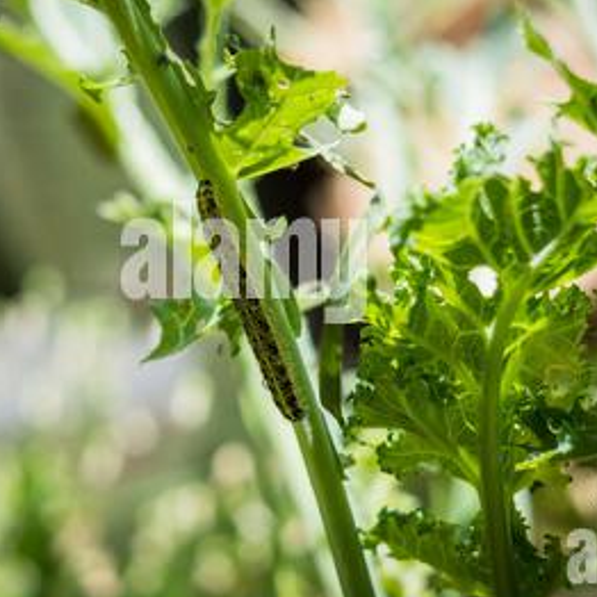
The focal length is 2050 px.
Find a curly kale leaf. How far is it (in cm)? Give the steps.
Location: (491, 331)
Endpoints: (459, 586), (554, 144)
Span in the image = √((554 - 459)² + (586 - 144)²) = 452 px
Physical span ≈ 7.1 cm
Depth = focal length × physical span / span in the image = 2050 × 7.1 / 452 = 32.2 cm
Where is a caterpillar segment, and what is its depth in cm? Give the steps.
Location: (249, 311)
Endpoints: (199, 183), (295, 420)
Span in the image = √((295 - 199)² + (420 - 183)²) = 256 px
Physical span ≈ 4.0 cm
Depth = focal length × physical span / span in the image = 2050 × 4.0 / 256 = 32.0 cm
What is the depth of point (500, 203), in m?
0.30
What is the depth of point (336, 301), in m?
0.35
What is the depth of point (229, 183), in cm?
31.9
